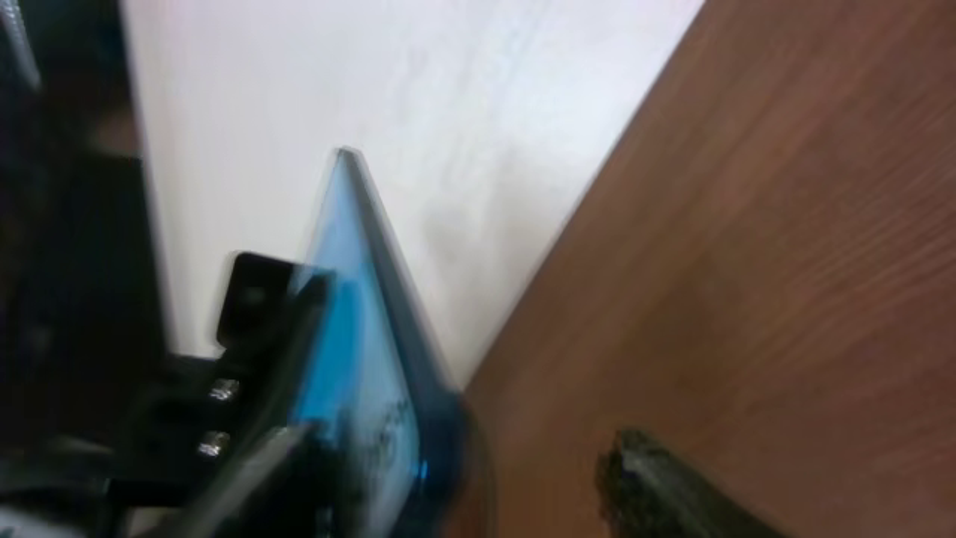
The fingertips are 9.7 inches off the tabletop.
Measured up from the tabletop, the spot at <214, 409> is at 11.8 inches.
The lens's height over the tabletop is 11.3 inches.
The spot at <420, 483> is 10.5 inches above the tabletop.
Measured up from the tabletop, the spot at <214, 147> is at 13.1 inches.
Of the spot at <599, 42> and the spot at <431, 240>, the spot at <431, 240> is higher.
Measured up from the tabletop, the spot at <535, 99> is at 3.6 inches.
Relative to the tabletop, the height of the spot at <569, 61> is 3.1 inches.
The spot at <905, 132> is 0.0 inches above the tabletop.
